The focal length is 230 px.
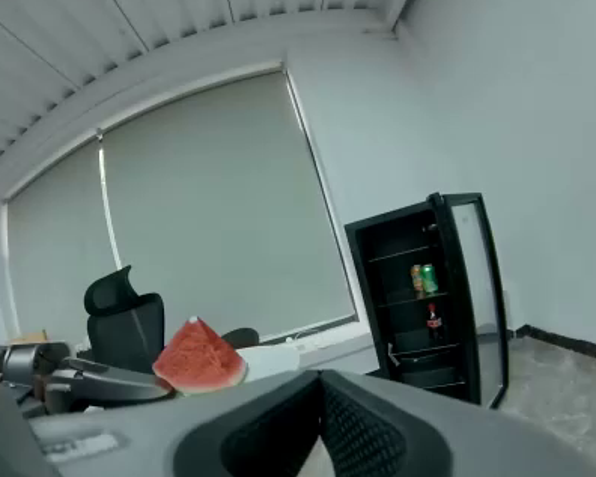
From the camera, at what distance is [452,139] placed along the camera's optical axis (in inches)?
56.90

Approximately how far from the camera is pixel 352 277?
1529 mm

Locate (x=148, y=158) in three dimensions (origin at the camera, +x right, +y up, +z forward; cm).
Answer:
(-118.8, 63.9, 161.7)

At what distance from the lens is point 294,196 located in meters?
1.599

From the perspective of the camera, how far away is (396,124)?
1467mm

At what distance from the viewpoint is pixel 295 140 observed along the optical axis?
1632 millimetres

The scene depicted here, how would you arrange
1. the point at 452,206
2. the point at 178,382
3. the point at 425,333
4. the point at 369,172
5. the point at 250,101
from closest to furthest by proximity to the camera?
the point at 178,382, the point at 452,206, the point at 425,333, the point at 369,172, the point at 250,101

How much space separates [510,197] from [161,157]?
2.480m

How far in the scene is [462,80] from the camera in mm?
1157

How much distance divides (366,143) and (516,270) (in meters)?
1.357

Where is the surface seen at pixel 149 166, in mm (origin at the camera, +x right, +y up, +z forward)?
(-1163, 574, 1611)

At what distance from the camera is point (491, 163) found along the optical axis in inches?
45.97

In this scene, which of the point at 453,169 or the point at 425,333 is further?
the point at 453,169

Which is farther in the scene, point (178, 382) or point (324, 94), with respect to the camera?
point (324, 94)

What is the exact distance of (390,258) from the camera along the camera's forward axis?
42.97 inches

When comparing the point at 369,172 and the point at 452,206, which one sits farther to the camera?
the point at 369,172

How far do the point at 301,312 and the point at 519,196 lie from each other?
1630mm

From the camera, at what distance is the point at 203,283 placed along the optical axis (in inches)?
60.99

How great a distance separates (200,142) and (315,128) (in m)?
0.862

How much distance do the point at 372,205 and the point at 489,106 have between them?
3.320 ft

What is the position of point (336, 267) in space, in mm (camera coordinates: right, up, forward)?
(269, -201, 1569)

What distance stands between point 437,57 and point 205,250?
2226 millimetres

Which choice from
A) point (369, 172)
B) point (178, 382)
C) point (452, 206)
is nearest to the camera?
point (178, 382)
